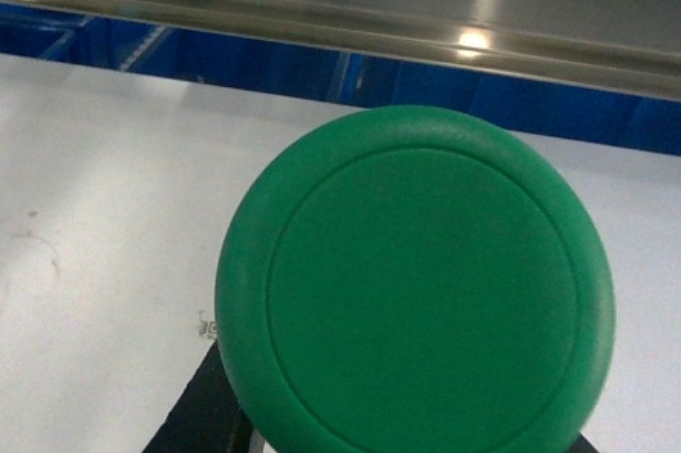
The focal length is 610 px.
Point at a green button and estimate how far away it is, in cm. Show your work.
Position in the image: (415, 306)
Opposite edges: (215, 309), (614, 309)
Size in the image = 614 - 215 = 399 px
True size: about 4.1 cm
Distance from the camera = focal length * true size / size in the image = 610 * 4.1 / 399 = 6.3 cm
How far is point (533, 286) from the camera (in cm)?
6.0
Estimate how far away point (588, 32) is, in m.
0.396
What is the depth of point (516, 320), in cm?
6.0
